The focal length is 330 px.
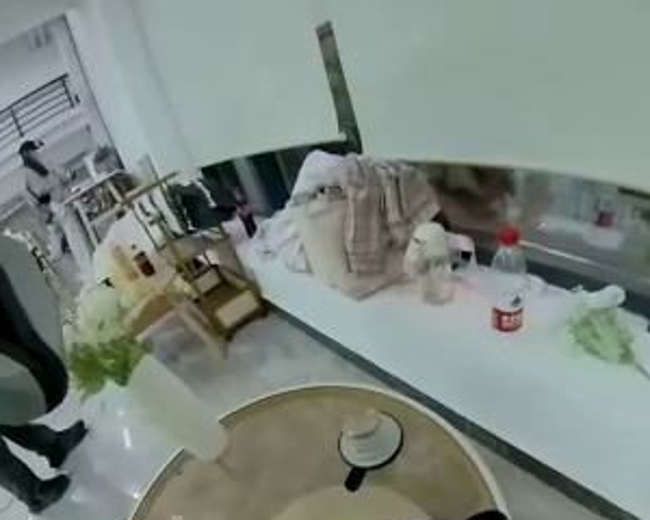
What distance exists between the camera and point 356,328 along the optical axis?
3.366 ft

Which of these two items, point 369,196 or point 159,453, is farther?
point 159,453

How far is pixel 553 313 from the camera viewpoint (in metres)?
0.595

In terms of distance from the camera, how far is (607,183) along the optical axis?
44.5cm

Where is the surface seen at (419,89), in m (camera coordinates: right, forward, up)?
(0.186, 0.713, 0.384)

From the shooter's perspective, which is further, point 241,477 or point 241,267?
point 241,267

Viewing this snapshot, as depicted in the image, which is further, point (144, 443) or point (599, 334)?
point (144, 443)

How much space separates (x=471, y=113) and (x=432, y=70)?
0.126m

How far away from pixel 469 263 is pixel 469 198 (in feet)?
0.895

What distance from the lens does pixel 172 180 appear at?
6.921ft

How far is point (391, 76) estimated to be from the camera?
2.490 ft

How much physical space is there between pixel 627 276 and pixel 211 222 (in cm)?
153.4

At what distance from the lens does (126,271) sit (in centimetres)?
165.0

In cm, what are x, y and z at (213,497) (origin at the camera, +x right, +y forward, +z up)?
(-22.6, 48.9, -40.0)

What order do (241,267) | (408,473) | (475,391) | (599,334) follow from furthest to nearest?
(241,267) → (475,391) → (599,334) → (408,473)

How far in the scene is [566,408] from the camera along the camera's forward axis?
43.0 cm

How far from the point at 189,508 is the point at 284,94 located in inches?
45.45

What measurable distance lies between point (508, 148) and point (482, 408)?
22.95 inches

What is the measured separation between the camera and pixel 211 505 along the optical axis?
0.477 metres

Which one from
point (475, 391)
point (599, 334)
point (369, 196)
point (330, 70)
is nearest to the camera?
point (599, 334)

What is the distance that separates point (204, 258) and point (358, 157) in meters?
1.721

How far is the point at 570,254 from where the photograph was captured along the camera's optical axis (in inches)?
27.34

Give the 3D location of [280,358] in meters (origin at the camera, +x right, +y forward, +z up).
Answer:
(-0.215, 1.483, -0.439)
